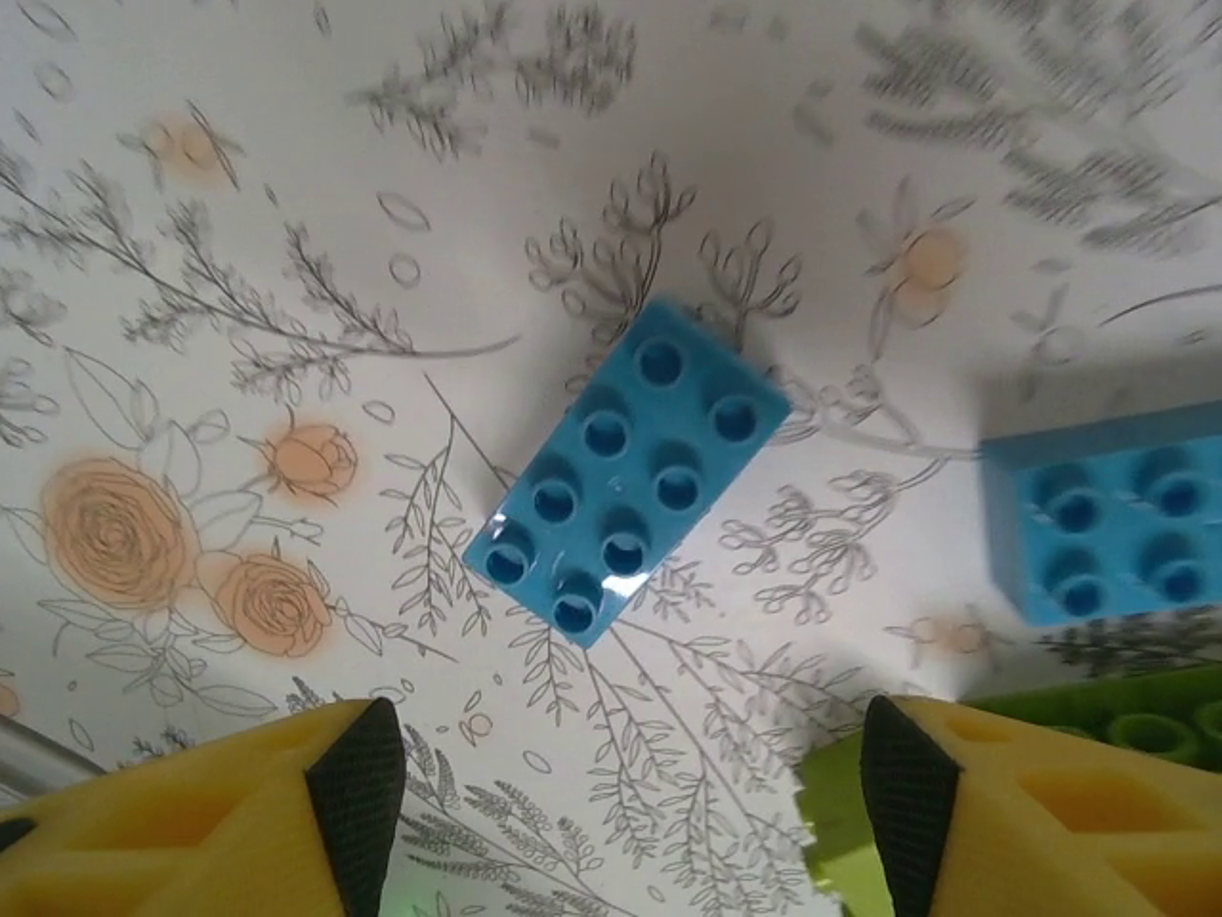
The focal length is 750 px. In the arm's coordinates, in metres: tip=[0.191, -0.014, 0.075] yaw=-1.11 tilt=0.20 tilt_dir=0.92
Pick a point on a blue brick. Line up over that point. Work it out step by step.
Blue brick: at (627, 469)
Spot straight below the gripper: (651, 576)
Gap right in the picture ≈ -0.005 m
Gap up in the picture ≈ 0.020 m
Picture right, in the arm's axes = (cos(yaw), sin(yaw)) = (cos(-1.11), sin(-1.11)) = (0.445, -0.896)
Picture up, in the arm's axes = (-sin(yaw), cos(yaw)) = (0.896, 0.445)
Move = gap right × picture right + gap up × picture up = -0.005 × (0.445, -0.896) + 0.020 × (0.896, 0.445) = (0.016, 0.013) m
Target = tip + move = (0.191, -0.014) + (0.016, 0.013) = (0.207, -0.001) m
Distance to move = √(0.016² + 0.013²) = 0.021 m
Already lined up (within 0.02 m)? 0.021 ≥ 0.02, so no
